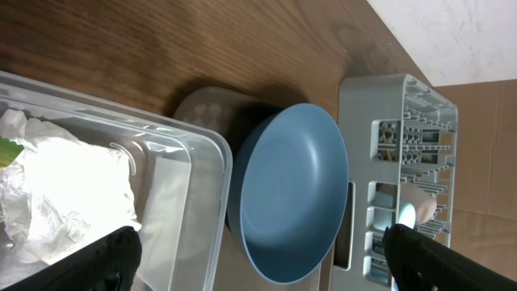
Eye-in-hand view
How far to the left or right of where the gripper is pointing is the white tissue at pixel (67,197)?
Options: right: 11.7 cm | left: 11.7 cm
left: 11.7 cm
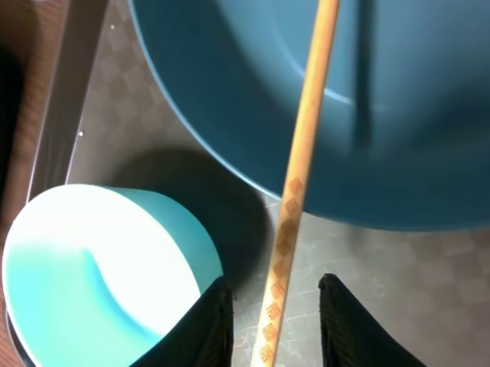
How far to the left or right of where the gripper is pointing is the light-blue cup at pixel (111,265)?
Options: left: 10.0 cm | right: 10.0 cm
left: 10.0 cm
